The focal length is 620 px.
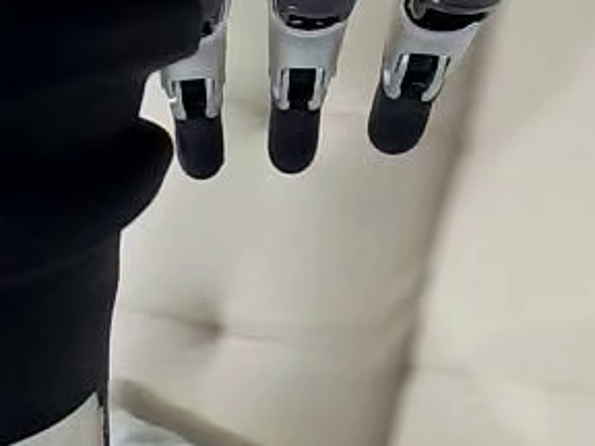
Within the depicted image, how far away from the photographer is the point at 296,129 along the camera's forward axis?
0.199 metres

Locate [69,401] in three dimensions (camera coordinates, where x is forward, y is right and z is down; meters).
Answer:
(0.066, -0.026, 0.020)

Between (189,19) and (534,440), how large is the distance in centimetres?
39.3

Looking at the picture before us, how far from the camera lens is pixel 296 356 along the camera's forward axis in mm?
553

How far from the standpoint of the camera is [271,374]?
0.548 metres

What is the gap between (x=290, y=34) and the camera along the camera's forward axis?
0.165 m

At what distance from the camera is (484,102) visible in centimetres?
57.3

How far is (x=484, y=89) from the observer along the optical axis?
579 millimetres

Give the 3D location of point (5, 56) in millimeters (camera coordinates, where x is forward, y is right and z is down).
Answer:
(46, -22, -13)

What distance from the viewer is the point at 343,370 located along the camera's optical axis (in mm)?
551

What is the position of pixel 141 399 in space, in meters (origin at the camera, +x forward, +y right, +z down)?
(0.540, -0.140, 0.160)

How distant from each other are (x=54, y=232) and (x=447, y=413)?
459 mm

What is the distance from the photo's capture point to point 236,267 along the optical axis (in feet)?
1.890

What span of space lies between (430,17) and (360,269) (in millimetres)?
443

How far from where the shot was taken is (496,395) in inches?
17.07
